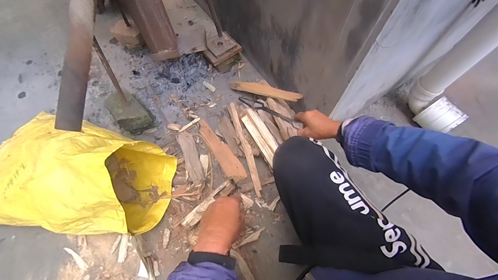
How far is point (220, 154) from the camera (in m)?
0.785
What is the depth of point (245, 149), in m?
0.735
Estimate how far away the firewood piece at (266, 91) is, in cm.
80.9
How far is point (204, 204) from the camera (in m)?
0.685
